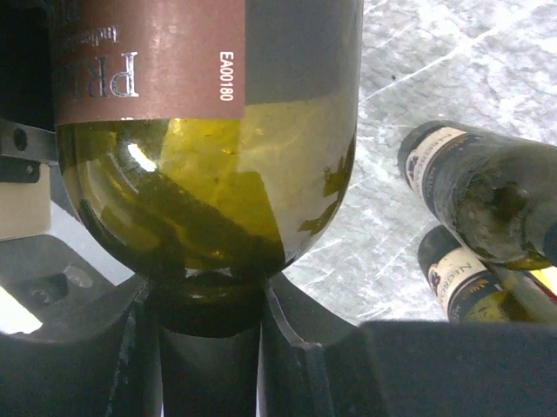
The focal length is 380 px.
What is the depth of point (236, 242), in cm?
8.7
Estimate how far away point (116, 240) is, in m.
0.092
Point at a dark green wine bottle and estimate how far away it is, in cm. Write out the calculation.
Position in the image: (501, 186)
Endpoints: (484, 260), (513, 138)
Size in the image = √((513 − 484)² + (260 − 138)²) = 125 px
Real size ≈ 7.2 cm
Distance = focal length × real size / size in the image = 380 × 7.2 / 125 = 21.9 cm
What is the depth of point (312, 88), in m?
0.083
